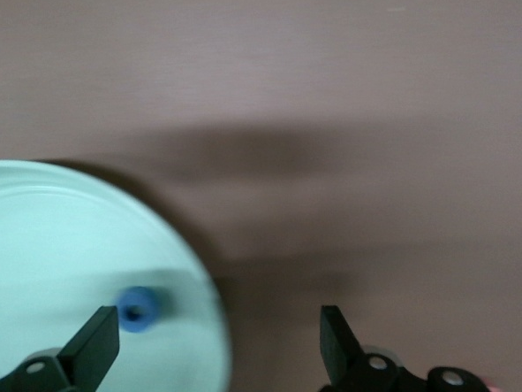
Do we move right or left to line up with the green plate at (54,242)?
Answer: left
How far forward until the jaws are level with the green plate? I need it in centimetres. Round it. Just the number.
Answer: 2
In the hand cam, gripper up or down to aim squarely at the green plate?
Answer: up
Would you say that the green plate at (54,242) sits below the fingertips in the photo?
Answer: no
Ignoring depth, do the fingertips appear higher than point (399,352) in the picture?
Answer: yes
